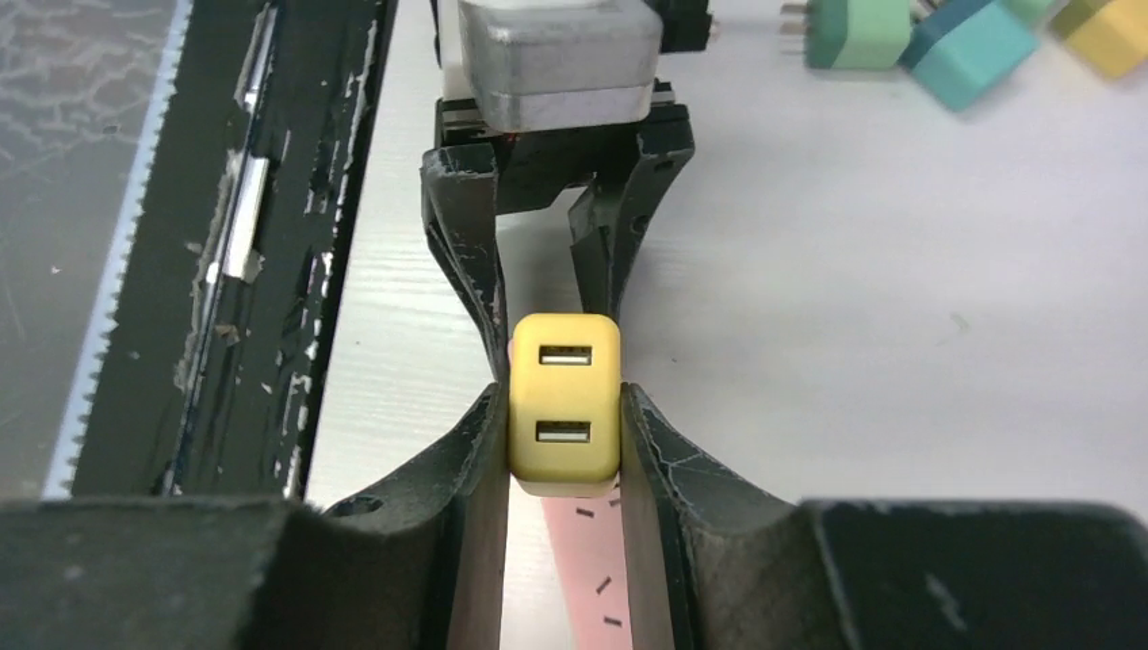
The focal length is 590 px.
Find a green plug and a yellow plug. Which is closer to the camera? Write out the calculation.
Green plug: at (858, 30), depth: about 28.4 cm
Yellow plug: at (563, 440), depth: about 13.1 cm
Depths: 13.1 < 28.4
Closer to the camera: yellow plug
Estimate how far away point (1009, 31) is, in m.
0.278
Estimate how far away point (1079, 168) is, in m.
0.287
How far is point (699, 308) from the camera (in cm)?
28.6
